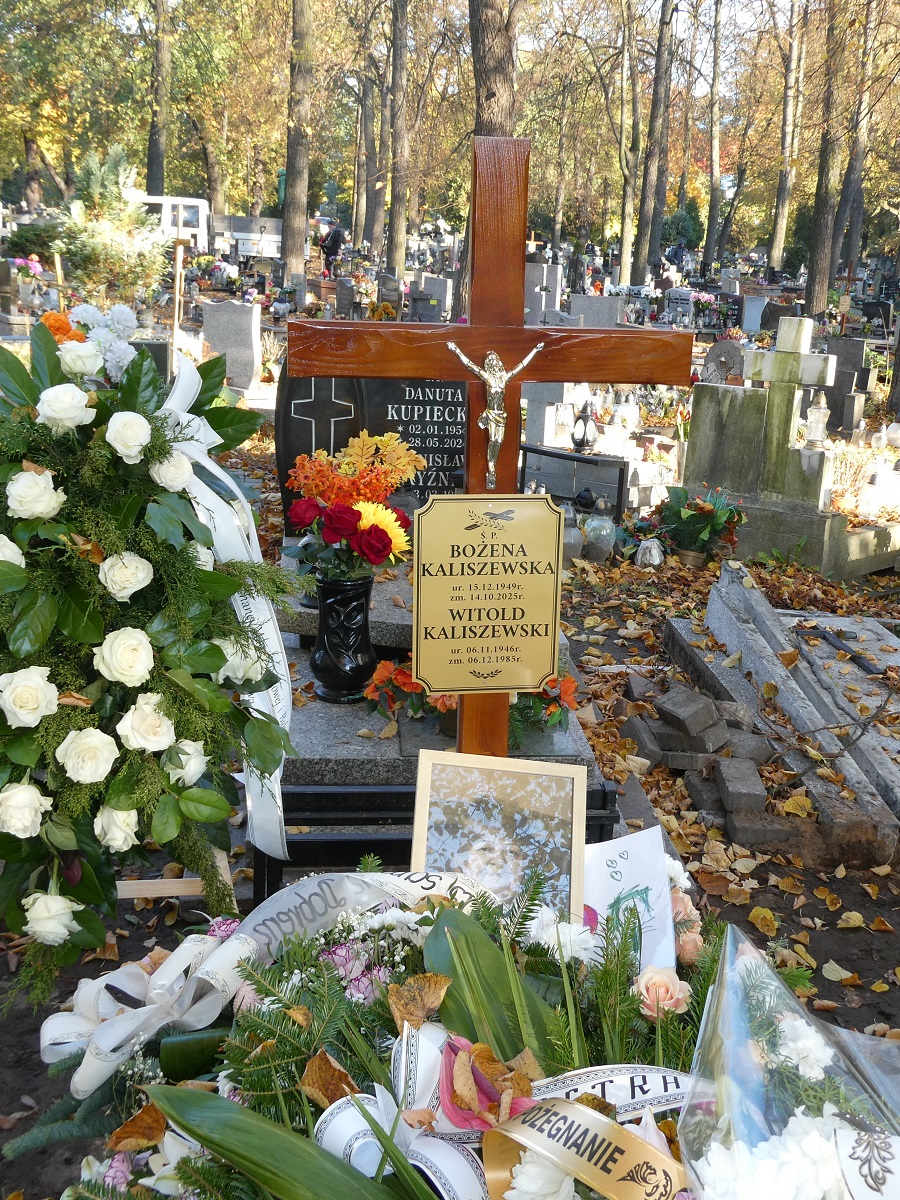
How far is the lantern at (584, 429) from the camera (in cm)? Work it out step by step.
Opposite edges: (585, 401), (585, 452)
Real size ≈ 27.4 cm
Apparent size = 452 − 401 = 51 px
Focal length ≈ 1290 px
Depth = focal length × real size ÷ apparent size = 1290 × 27.4 ÷ 51 = 693.1 cm
